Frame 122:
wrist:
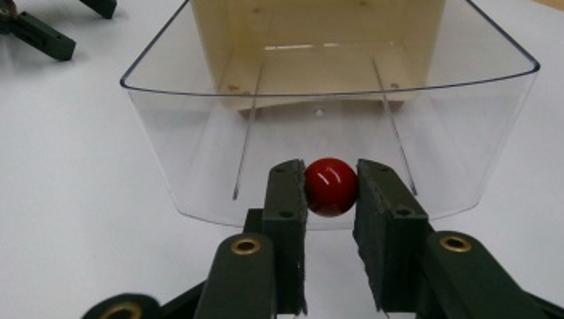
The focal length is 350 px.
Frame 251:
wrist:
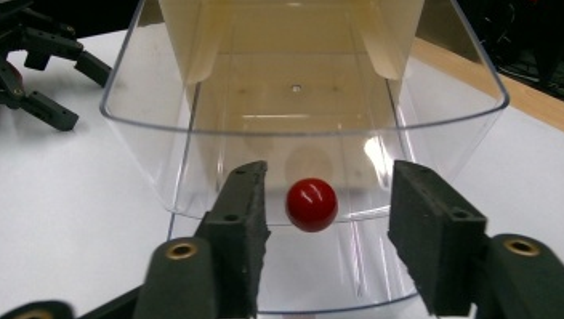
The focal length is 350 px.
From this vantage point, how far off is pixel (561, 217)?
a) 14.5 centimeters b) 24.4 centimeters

b

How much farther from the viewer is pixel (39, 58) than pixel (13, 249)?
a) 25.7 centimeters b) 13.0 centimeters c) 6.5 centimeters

b

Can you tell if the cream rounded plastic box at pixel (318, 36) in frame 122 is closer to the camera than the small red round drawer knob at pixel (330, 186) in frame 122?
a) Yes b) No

b

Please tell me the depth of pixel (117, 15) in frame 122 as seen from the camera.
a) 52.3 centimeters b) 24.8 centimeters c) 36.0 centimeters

c

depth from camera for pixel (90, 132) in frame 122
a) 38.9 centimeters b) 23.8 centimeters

b

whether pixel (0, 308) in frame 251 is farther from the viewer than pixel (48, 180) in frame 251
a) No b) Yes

a

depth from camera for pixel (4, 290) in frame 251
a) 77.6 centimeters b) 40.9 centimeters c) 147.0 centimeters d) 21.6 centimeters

d

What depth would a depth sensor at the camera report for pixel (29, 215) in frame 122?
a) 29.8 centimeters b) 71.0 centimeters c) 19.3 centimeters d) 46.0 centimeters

c

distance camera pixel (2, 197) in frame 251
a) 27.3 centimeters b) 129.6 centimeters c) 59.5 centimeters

a

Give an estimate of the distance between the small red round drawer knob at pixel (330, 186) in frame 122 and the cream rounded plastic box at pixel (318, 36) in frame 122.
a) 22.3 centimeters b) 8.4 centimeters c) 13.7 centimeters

a

